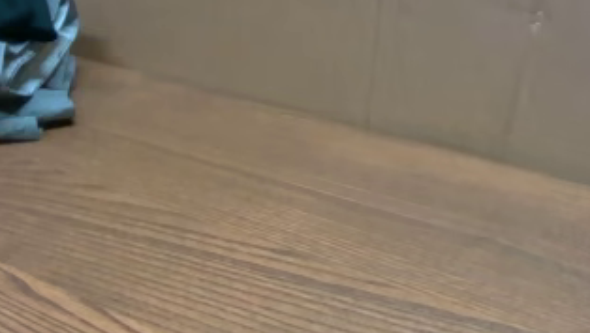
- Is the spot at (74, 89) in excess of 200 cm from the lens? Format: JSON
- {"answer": false}
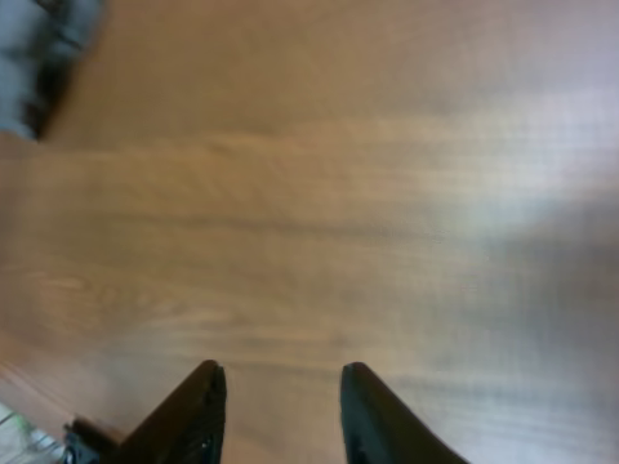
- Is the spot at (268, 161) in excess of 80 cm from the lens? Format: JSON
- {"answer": false}
